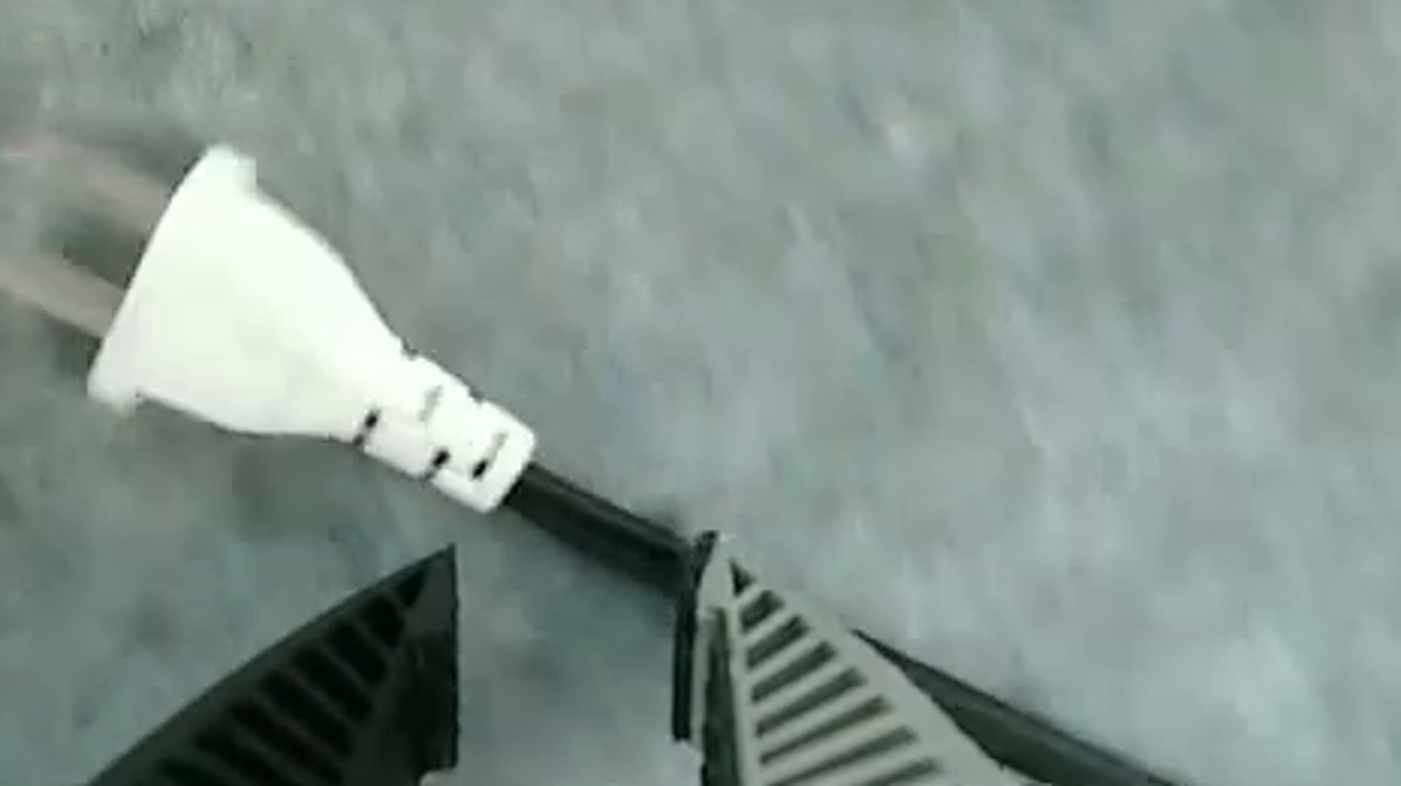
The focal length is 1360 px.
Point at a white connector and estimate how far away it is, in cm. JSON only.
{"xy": [242, 323], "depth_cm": 12.0}
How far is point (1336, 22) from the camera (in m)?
0.115
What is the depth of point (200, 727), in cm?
10.2
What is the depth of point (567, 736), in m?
0.125
